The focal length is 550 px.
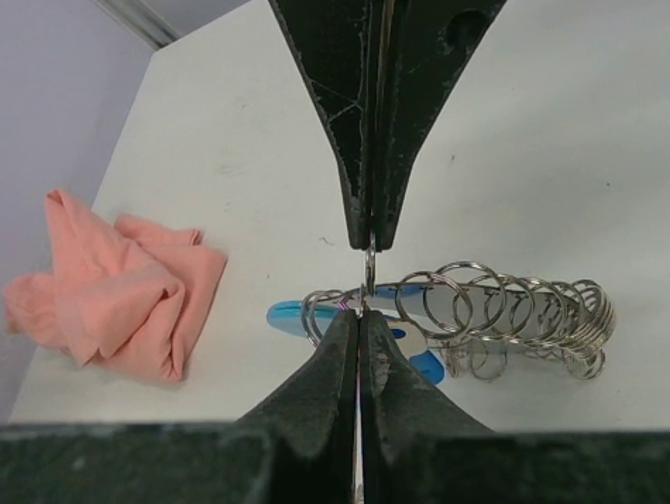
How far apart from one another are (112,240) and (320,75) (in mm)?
473

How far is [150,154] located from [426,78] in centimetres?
59.8

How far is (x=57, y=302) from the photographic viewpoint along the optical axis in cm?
49.8

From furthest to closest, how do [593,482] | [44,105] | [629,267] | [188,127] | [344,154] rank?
[44,105], [188,127], [629,267], [344,154], [593,482]

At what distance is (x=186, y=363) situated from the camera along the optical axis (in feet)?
1.475

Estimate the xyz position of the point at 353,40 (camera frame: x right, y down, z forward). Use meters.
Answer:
(0.003, -0.039, 0.100)

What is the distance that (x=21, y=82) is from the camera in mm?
671

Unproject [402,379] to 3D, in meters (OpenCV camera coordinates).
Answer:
(0.012, 0.022, 0.096)

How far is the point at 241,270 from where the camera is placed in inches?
18.10

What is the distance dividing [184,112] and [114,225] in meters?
0.157

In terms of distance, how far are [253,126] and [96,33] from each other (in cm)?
36.6

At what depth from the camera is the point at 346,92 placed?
0.112 metres

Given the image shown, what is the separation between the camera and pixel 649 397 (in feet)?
0.792

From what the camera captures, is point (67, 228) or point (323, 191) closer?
point (323, 191)

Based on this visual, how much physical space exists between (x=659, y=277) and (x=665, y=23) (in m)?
0.168

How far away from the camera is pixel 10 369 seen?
606mm

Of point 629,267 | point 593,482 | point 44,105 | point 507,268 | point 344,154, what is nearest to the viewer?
point 593,482

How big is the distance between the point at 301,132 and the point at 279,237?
107 mm

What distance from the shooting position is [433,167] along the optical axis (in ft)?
1.250

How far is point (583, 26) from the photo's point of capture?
35.6 cm

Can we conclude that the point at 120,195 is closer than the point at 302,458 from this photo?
No

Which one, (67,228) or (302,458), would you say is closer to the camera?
(302,458)

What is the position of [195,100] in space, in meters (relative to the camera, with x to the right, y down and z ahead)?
(-0.161, -0.175, 0.646)
